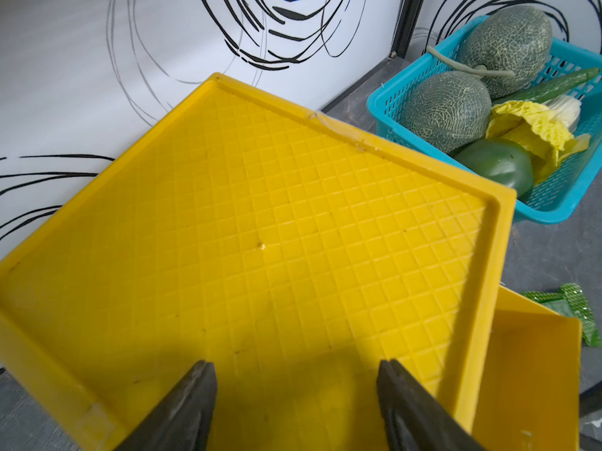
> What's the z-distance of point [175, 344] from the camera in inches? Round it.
4 inches
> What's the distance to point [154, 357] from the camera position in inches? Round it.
4 inches
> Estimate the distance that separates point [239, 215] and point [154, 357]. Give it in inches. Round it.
3 inches
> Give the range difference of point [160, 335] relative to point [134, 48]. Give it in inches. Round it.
-6 inches
